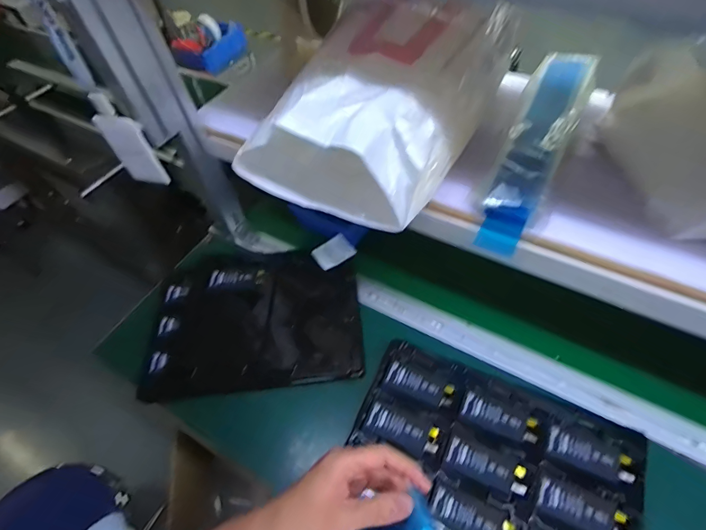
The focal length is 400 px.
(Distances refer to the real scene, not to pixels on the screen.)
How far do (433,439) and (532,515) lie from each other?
13.1 cm

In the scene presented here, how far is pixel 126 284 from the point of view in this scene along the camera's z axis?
1553 millimetres

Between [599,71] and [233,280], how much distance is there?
2.090 feet

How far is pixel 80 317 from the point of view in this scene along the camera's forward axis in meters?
1.55

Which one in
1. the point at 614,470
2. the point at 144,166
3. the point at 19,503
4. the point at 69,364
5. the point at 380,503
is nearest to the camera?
the point at 380,503

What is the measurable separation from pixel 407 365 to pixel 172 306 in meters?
0.40

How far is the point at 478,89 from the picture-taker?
45.4cm

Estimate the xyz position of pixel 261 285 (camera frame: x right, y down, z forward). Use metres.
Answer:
(-0.154, 0.035, 0.668)

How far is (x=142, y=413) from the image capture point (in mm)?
1067

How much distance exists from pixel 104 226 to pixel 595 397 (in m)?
1.44

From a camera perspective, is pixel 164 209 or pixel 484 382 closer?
pixel 484 382

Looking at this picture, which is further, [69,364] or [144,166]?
[69,364]

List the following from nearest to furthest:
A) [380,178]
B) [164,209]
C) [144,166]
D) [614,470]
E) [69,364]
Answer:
1. [380,178]
2. [614,470]
3. [144,166]
4. [164,209]
5. [69,364]

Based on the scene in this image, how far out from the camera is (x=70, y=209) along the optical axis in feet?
4.08

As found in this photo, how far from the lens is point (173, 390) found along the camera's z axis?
1.895 ft

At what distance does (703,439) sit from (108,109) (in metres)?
0.88

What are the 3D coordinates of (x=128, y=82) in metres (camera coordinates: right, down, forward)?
(-0.280, -0.227, 0.496)

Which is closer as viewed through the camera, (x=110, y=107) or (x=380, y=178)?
(x=380, y=178)

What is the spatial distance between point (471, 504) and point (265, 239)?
55.0 cm

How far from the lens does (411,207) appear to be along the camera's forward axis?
0.42 m

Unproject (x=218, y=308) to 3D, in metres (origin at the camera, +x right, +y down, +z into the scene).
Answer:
(-0.218, 0.071, 0.647)

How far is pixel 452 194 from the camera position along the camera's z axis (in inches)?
18.28

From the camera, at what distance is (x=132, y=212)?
1.34m
